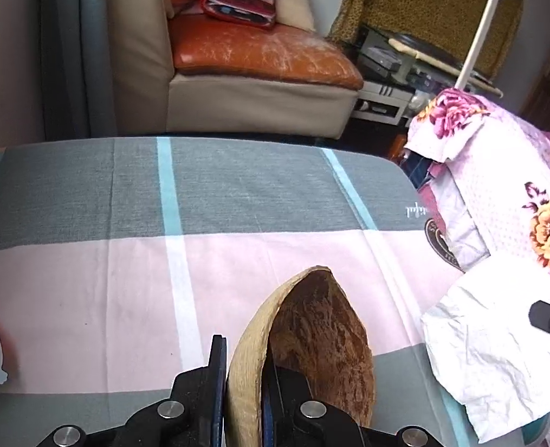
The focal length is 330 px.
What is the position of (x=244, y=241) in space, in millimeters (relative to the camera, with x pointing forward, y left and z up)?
(295, 27, -16)

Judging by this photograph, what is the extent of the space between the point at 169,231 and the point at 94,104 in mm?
685

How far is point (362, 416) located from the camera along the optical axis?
13.8 centimetres

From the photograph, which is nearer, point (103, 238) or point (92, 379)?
point (92, 379)

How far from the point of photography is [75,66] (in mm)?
661

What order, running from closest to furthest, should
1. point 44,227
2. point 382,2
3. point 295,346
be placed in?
point 295,346 → point 44,227 → point 382,2

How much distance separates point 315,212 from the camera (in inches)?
13.66

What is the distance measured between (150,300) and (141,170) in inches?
6.04

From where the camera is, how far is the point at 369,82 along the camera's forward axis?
4.397 feet

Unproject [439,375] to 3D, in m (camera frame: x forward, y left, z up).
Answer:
(0.230, -0.140, -0.119)

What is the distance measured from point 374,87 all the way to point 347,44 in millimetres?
370

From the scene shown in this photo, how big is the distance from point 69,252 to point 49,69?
29.66 inches

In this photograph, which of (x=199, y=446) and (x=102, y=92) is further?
(x=102, y=92)

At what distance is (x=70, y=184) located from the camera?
0.287m

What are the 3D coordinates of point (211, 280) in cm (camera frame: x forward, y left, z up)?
(26.0, 5.1, -4.5)

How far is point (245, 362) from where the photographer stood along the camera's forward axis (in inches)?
3.49

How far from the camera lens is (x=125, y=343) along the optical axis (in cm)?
20.5

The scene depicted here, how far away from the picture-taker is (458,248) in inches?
26.53

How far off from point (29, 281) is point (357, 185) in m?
0.365

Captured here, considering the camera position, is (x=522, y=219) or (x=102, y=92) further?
(x=102, y=92)

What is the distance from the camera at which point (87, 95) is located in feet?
2.391

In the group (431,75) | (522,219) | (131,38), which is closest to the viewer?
(522,219)

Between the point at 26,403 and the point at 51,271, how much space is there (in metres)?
0.110
